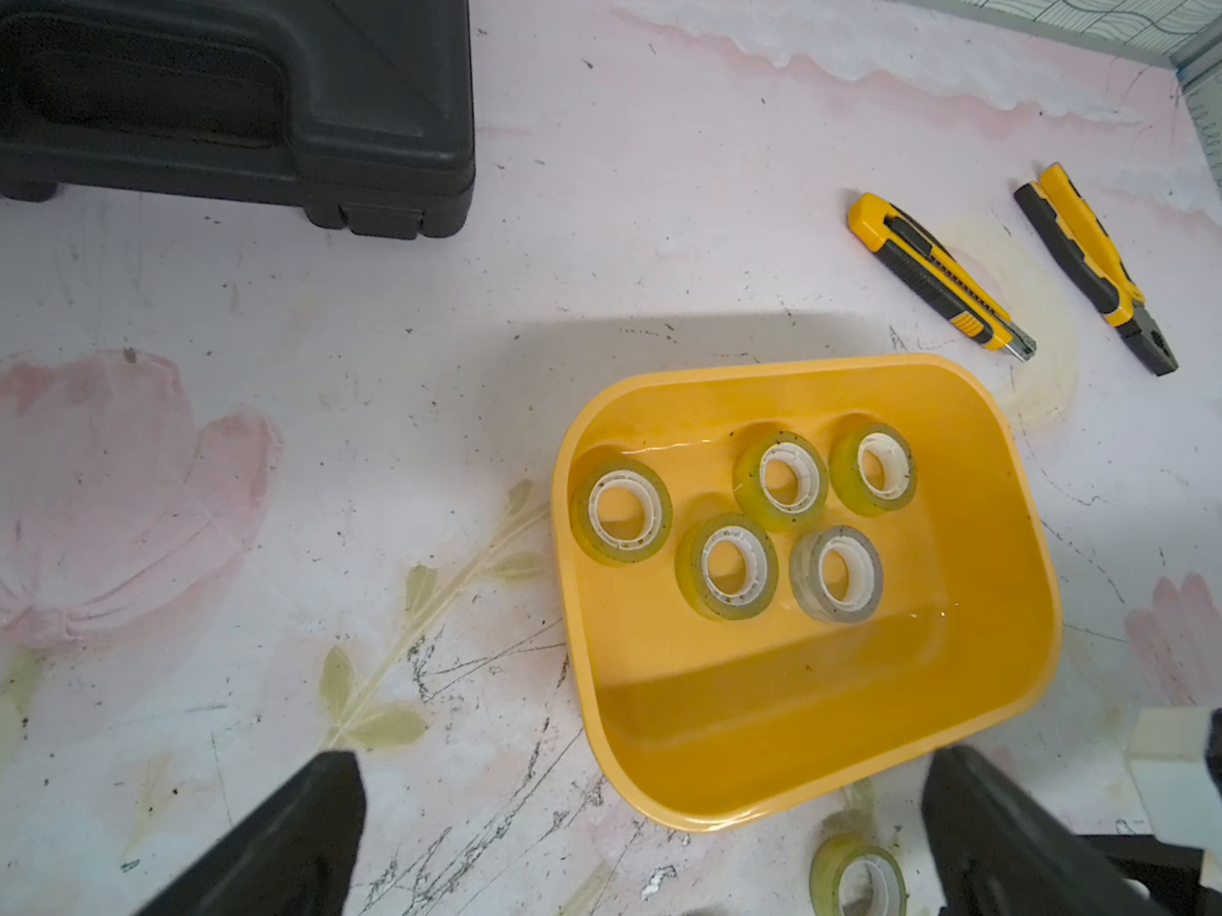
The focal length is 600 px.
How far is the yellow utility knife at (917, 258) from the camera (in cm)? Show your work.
Actual size ≈ 15.7 cm
Opposite edges: (856, 203), (1030, 359)
Apparent size = √((1030 - 856)² + (359 - 203)²) = 234 px
Distance = focal length × actual size / apparent size = 600 × 15.7 / 234 = 40.3 cm
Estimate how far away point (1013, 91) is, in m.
0.501
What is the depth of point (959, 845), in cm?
8.9
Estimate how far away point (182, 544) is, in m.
0.235
